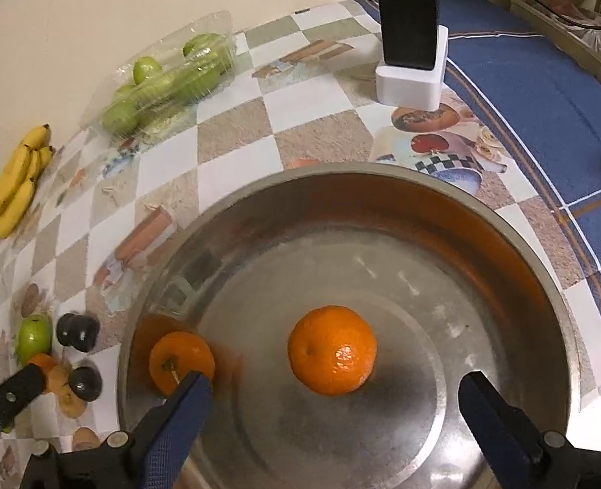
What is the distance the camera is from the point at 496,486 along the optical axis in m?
0.092

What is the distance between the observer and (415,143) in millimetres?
196

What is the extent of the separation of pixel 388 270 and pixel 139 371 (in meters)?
0.152

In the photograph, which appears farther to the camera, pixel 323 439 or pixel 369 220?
pixel 369 220

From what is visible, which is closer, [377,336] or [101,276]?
[377,336]

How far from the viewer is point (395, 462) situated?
0.386ft

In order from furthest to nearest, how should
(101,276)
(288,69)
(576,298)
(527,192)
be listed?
(288,69), (101,276), (527,192), (576,298)

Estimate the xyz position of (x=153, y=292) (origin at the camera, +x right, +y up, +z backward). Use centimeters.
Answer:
(-8.5, -2.5, -16.3)

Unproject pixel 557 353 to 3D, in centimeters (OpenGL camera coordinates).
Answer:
(11.2, -4.4, -9.4)

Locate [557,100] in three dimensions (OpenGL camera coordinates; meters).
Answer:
(0.223, 0.143, -0.186)

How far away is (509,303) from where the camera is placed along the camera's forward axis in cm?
12.3

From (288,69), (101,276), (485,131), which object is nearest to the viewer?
(485,131)

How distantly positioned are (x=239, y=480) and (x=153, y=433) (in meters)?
0.102

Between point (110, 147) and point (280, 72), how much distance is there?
218 millimetres

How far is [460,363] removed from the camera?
130 mm

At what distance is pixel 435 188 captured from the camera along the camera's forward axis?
5.56 inches

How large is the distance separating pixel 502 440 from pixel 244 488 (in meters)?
0.137

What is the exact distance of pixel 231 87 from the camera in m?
0.286

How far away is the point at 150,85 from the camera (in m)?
0.250

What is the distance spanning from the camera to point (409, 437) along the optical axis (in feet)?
0.400

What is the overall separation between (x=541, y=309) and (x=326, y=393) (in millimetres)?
106

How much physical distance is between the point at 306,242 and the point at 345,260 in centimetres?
2.5

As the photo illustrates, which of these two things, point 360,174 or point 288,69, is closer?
point 360,174
